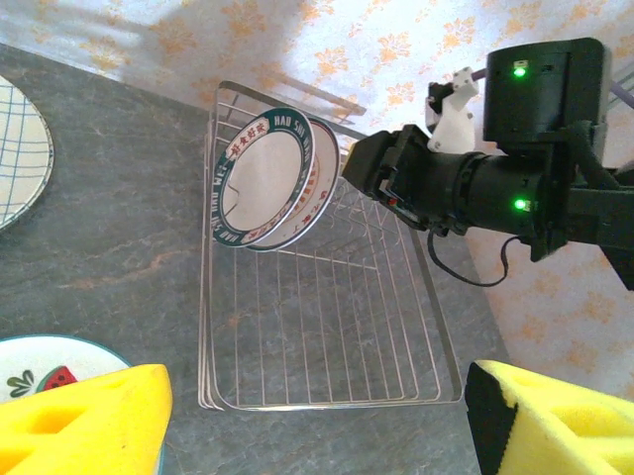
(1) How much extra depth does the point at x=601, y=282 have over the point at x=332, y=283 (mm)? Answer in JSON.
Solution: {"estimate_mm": 103}
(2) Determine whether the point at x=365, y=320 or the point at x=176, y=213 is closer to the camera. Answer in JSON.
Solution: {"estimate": "point at x=176, y=213"}
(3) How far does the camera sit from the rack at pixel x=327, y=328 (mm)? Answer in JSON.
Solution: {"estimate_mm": 538}
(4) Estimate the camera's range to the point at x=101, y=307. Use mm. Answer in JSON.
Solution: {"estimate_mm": 395}
